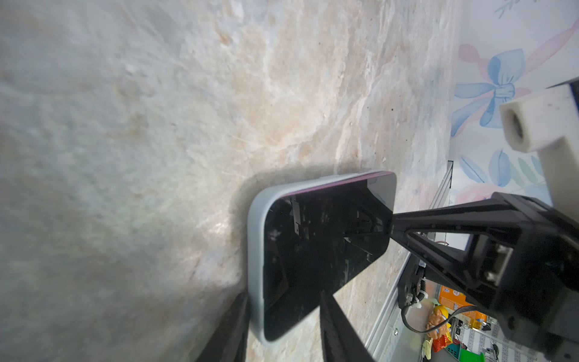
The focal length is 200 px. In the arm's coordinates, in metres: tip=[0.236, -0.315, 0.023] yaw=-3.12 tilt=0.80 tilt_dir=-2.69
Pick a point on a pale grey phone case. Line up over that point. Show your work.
Pale grey phone case: at (255, 250)
Spot straight below the gripper: (277, 298)
Offset right in the image: about -0.010 m
Offset up in the image: about 0.026 m
Image right, in the arm's axes = (cos(yaw), sin(yaw)) = (cos(-3.12), sin(-3.12)) = (-1.000, -0.022)
Image up, in the arm's axes = (-sin(yaw), cos(yaw)) = (0.022, -1.000)
Move = offset right * image right + offset up * image up = -0.010 * (-1.000, -0.022) + 0.026 * (0.022, -1.000) = (0.011, -0.026) m
Target = tip + move = (0.236, -0.315) + (0.011, -0.026) = (0.247, -0.341) m
Length of the move = sqrt(0.011^2 + (-0.026)^2) = 0.028 m
Lined up before the move (within 0.02 m)? 0.028 >= 0.02, so no
